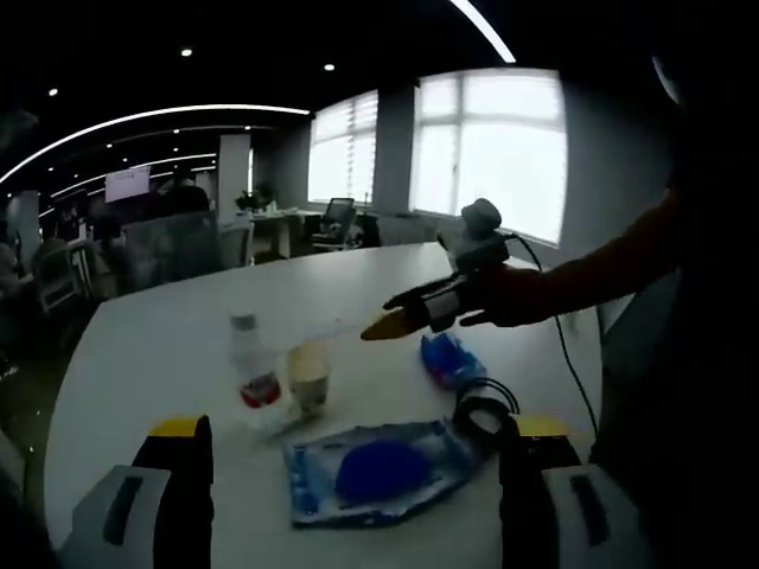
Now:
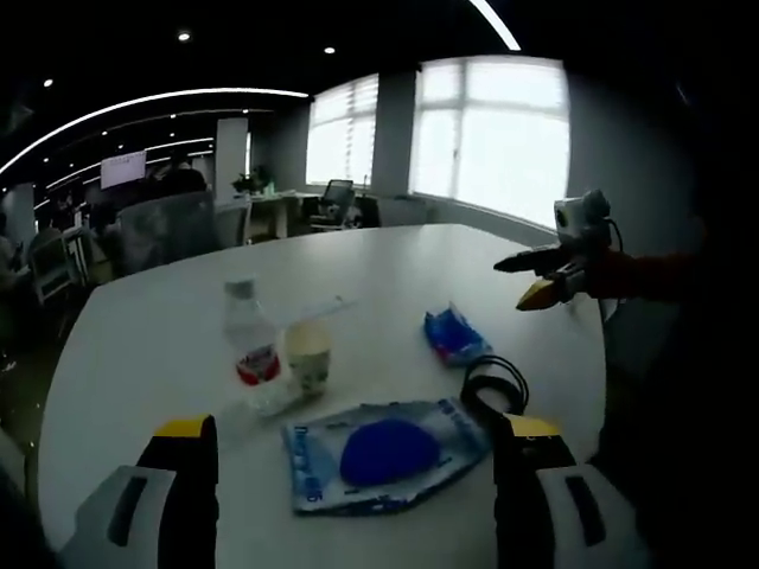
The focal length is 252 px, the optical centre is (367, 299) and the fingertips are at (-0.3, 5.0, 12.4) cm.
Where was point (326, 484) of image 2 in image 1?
[322, 499]
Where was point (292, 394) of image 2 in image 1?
[291, 416]
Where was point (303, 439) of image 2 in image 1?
[301, 457]
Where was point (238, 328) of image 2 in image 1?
[242, 357]
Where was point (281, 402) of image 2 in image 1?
[281, 423]
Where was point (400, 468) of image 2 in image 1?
[391, 486]
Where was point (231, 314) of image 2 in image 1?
[235, 342]
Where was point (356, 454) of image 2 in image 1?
[350, 472]
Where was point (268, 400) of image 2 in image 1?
[269, 421]
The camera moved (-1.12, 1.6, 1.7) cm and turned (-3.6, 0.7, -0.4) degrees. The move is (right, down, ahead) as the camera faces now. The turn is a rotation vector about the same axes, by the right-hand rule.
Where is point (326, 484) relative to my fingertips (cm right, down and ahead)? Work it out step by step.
Match in image 1: (322, 499)
Lens distortion: too large to triangulate
Estimated depth ≈ 19.7 cm
Right of the camera ≈ -4.0 cm
Down from the camera ≈ 18.3 cm
From the fingertips = (right, down, depth) − fingertips = (-4.0, 18.3, 19.7) − (-0.3, 5.0, 12.4) = (-3.7, 13.3, 7.3) cm
Between the fingers? no
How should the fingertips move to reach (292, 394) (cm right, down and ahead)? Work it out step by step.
Match in image 1: (291, 416)
Lens distortion: too large to triangulate
Estimated depth ≈ 28.8 cm
Right of the camera ≈ -9.4 cm
Down from the camera ≈ 11.8 cm
From the fingertips = (right, down, depth) − fingertips = (-9.4, 11.8, 28.8) − (-0.3, 5.0, 12.4) = (-9.1, 6.8, 16.4) cm
Between the fingers? no
